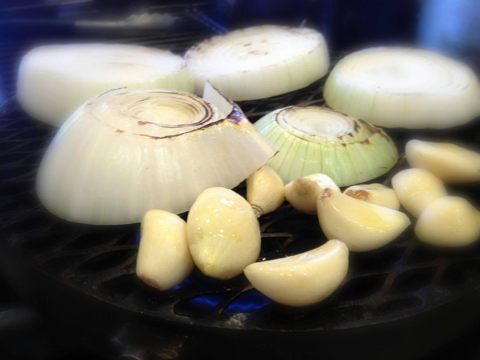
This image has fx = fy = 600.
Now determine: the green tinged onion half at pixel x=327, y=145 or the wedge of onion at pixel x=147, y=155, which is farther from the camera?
the green tinged onion half

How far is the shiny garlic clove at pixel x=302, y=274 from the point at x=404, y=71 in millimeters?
170mm

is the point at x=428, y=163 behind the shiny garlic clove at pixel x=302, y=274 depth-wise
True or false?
true

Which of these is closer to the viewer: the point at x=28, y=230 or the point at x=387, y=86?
the point at x=28, y=230

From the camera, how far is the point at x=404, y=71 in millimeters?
321mm

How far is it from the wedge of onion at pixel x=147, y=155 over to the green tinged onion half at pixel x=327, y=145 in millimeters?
83mm

